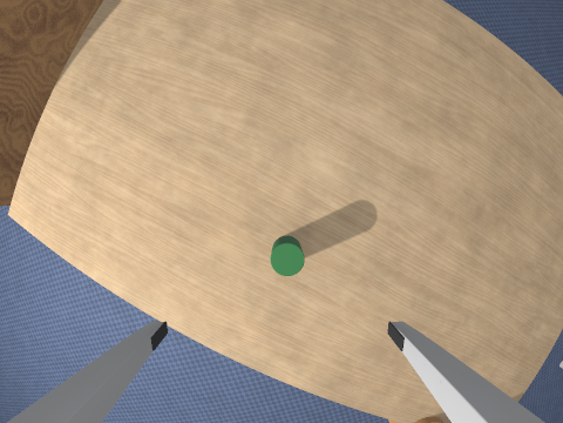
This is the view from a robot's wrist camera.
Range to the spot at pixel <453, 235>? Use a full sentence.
The spot at pixel <453, 235> is at a depth of 42.3 centimetres.
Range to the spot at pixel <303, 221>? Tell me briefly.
The depth of the spot at pixel <303, 221> is 42.3 centimetres.
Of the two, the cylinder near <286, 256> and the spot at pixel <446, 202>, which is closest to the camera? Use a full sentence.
In the comparison between the cylinder near <286, 256> and the spot at pixel <446, 202>, the closer to the camera is the cylinder near <286, 256>.
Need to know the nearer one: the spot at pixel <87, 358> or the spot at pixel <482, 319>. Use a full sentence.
When the spot at pixel <87, 358> and the spot at pixel <482, 319> are compared by distance to the camera, the closer is the spot at pixel <482, 319>.
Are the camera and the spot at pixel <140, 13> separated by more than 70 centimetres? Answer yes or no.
No
